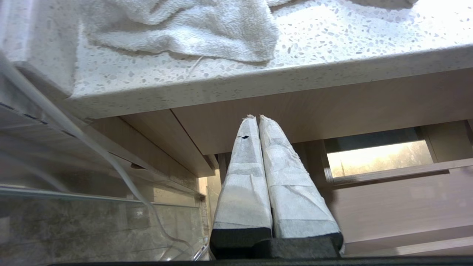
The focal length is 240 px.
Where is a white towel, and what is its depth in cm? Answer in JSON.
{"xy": [225, 29], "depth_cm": 15.0}
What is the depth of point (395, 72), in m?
0.177
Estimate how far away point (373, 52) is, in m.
0.159
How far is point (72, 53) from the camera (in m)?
0.155
